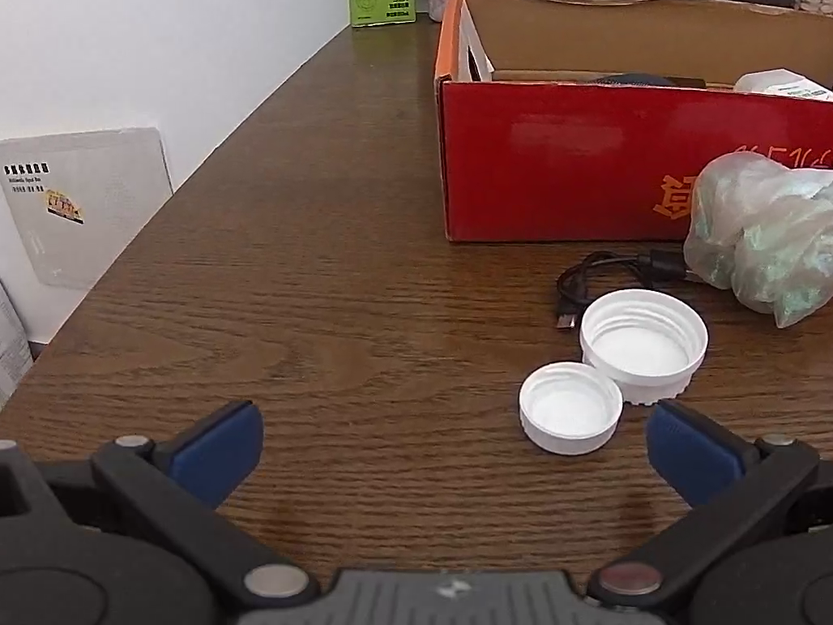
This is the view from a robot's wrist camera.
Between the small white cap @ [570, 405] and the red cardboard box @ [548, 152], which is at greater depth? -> The red cardboard box
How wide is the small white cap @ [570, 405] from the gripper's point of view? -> 3.0 centimetres
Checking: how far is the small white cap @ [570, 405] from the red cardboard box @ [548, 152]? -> 10.1 centimetres
